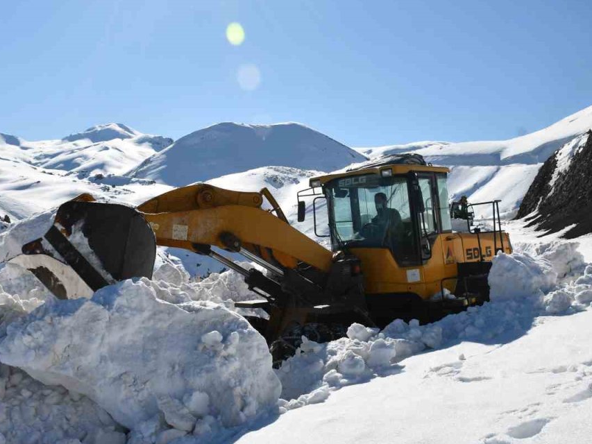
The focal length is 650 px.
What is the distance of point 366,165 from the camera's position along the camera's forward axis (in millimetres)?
7865

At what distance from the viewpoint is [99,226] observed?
533 centimetres

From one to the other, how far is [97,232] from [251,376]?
1890 millimetres

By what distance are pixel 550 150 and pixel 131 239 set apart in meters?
78.5

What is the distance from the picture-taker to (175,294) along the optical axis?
4897mm

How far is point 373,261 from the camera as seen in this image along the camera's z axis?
7591mm

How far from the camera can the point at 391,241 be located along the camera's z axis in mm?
7602

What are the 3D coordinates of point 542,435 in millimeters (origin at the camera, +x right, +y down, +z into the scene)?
(1106, 958, 2891)

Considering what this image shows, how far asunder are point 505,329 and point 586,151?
2898 centimetres

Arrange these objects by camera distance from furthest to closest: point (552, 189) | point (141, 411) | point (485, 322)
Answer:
point (552, 189), point (485, 322), point (141, 411)

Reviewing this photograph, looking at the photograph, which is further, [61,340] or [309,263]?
[309,263]

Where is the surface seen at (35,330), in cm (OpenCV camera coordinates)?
(-171, 71, 423)

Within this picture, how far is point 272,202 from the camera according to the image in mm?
6967

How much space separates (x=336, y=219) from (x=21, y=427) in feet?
15.2

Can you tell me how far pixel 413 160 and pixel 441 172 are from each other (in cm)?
49

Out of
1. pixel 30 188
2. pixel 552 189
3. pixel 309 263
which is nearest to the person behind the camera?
pixel 309 263

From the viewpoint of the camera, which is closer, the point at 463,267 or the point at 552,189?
the point at 463,267

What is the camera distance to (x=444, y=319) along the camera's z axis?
6.50 metres

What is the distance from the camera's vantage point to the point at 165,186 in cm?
7279

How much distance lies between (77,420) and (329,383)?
1.82 m

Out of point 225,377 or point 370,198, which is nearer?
point 225,377

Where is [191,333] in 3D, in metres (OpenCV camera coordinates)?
(-0.74, 0.79, 4.58)

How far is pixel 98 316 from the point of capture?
4.40 m
